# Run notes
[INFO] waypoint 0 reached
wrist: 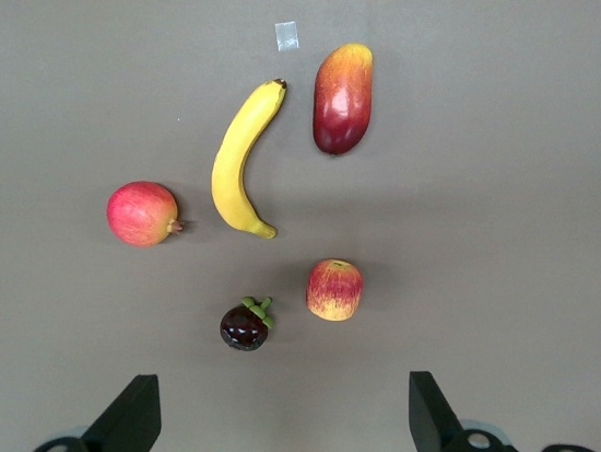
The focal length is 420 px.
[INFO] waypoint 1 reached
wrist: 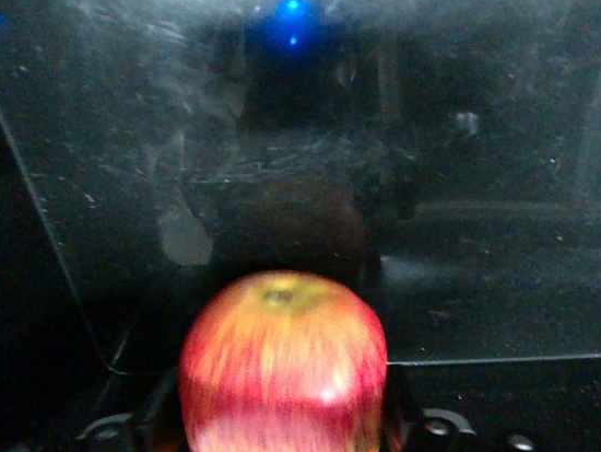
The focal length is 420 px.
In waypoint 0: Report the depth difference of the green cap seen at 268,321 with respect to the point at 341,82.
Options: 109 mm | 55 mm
109 mm
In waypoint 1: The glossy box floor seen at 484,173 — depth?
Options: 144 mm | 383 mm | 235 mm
144 mm
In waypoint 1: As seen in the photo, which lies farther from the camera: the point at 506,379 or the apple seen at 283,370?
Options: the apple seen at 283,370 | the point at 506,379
the point at 506,379
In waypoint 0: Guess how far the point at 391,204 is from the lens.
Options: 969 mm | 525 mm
525 mm
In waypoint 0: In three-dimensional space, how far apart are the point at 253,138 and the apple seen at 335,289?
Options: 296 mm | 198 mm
198 mm
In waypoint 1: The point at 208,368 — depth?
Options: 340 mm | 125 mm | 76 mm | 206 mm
125 mm
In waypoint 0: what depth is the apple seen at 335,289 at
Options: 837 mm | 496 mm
496 mm
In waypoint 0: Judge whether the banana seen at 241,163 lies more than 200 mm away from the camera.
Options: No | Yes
Yes
